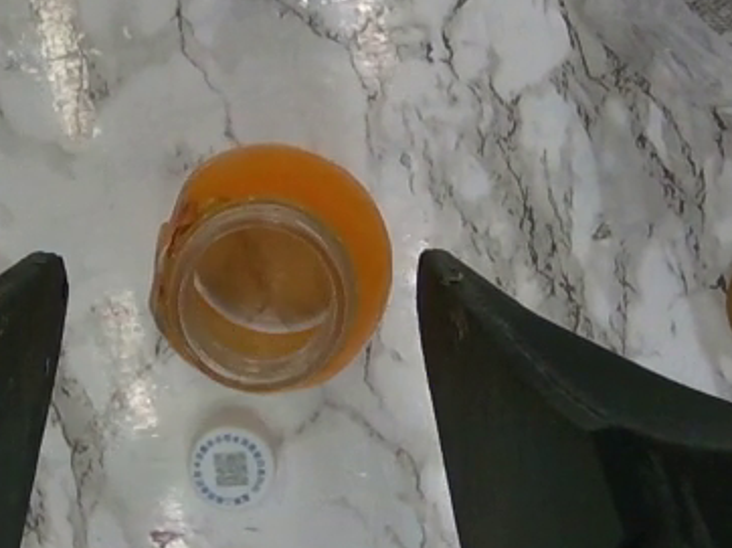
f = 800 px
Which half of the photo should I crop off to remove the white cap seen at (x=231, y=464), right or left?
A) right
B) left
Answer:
B)
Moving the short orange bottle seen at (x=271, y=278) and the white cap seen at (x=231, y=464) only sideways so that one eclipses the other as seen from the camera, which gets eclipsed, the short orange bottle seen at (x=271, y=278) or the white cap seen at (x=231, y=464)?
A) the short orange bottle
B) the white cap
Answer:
B)
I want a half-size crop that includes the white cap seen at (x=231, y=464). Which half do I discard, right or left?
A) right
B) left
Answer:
A)
